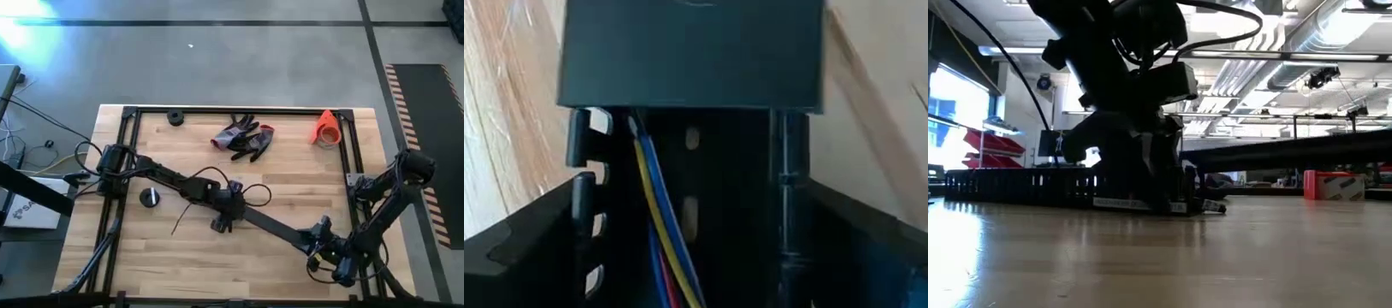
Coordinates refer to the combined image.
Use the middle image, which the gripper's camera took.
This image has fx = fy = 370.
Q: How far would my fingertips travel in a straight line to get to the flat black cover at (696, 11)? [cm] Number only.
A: 5.6
